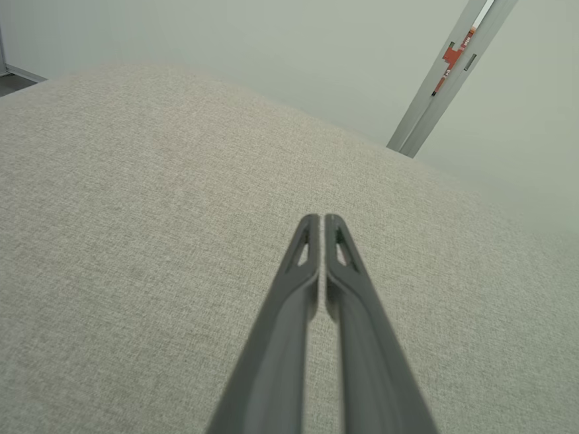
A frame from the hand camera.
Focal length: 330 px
What's the range from the camera to the surface at (x=157, y=354) (cm)? I'd estimate 16.8 cm.
Give me the depth of the surface at (x=243, y=205). Answer in cm. Its depth is about 25.6 cm.
Of the surface at (x=88, y=236) and the surface at (x=20, y=110), is the latter farther from the camera? True or false? true
How far does the surface at (x=103, y=354) sit from the surface at (x=243, y=205) (cm)? Around 13.3 cm, point to point.
distance from camera to the surface at (x=118, y=172) (cm)? It's roughly 24.6 cm from the lens.
